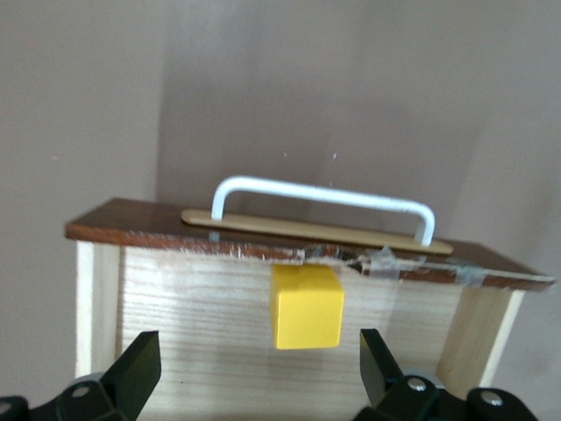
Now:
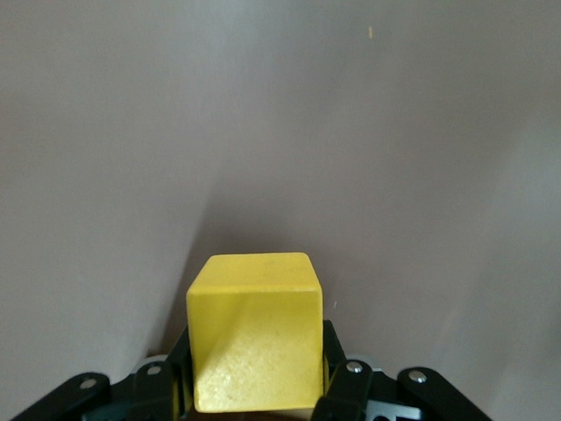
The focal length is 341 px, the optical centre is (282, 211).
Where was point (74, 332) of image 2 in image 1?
[65, 218]
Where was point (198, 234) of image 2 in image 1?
[162, 89]
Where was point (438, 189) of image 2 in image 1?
out of view
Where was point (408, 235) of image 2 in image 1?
[410, 54]
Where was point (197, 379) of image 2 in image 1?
moved
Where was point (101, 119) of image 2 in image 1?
out of view
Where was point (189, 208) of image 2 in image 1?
[144, 58]
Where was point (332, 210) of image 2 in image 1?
[310, 34]
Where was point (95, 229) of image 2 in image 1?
[51, 100]
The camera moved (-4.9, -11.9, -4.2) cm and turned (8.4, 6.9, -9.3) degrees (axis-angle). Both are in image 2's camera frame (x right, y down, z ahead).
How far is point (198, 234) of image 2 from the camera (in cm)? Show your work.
Same point in image 1: (162, 89)
Lens distortion: small
Corrected for the turn = (162, 89) rotated by (-8.4, -6.9, 9.3) degrees = (138, 118)
Parallax in y = 118 - 234 = -116 px
Pixels from centre = 118 - 211 = -93 px
Depth = (focal length × move down - pixels from centre × move ahead) / parallax = (341 × (-11.9) - (-93) × (-4.2)) / (-116) = (-4057.9 - 390.6) / (-116) = -4448.5 / (-116) = 38.3 cm
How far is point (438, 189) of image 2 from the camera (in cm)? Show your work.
Same point in image 1: out of view, so can't triangulate
Estimated depth ≈ 41.6 cm
